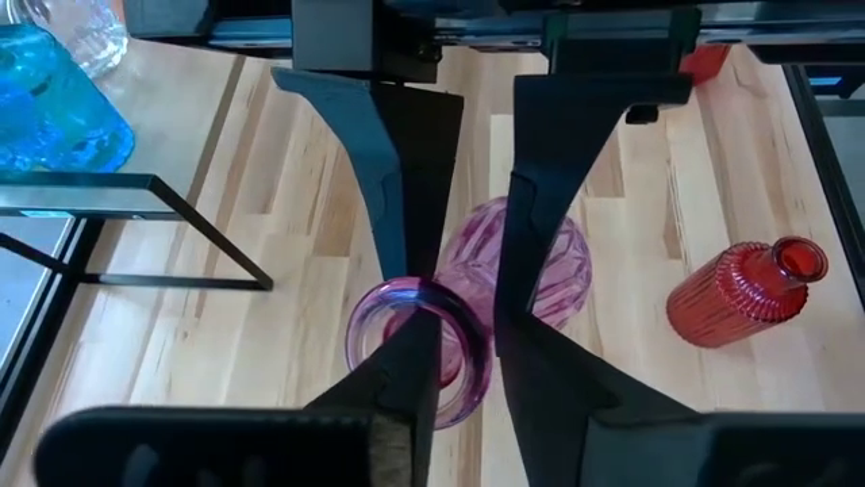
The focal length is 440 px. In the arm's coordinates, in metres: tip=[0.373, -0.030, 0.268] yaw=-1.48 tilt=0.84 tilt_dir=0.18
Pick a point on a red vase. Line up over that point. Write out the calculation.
Red vase: at (744, 295)
Spot straight below the gripper: (484, 430)
Gap right in the image ≈ 0.174 m
Gap up in the image ≈ 0.070 m
Image right, in the arm's axes = (cos(yaw), sin(yaw)) = (cos(-1.48), sin(-1.48)) = (0.091, -0.996)
Image up, in the arm's axes = (-sin(yaw), cos(yaw)) = (0.996, 0.091)
Move = gap right * image right + gap up * image up = 0.174 * (0.091, -0.996) + 0.070 * (0.996, 0.091) = (0.086, -0.167) m
Goal = tip + move = (0.373, -0.030) + (0.086, -0.167) = (0.459, -0.197) m
Length of the move = sqrt(0.086^2 + (-0.167)^2) = 0.188 m
Lined up before the move (within 0.02 m)? 0.188 >= 0.02, so no
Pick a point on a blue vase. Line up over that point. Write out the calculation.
Blue vase: at (64, 129)
Spot straight below the gripper: (484, 430)
Gap right in the image ≈ -0.247 m
Gap up in the image ≈ 0.154 m
Image right, in the arm's axes = (cos(yaw), sin(yaw)) = (cos(-1.48), sin(-1.48)) = (0.091, -0.996)
Image up, in the arm's axes = (-sin(yaw), cos(yaw)) = (0.996, 0.091)
Move = gap right * image right + gap up * image up = -0.247 * (0.091, -0.996) + 0.154 * (0.996, 0.091) = (0.131, 0.260) m
Goal = tip + move = (0.373, -0.030) + (0.131, 0.260) = (0.504, 0.230) m
Length of the move = sqrt(0.131^2 + 0.260^2) = 0.291 m
Lined up before the move (within 0.02 m)? 0.291 >= 0.02, so no
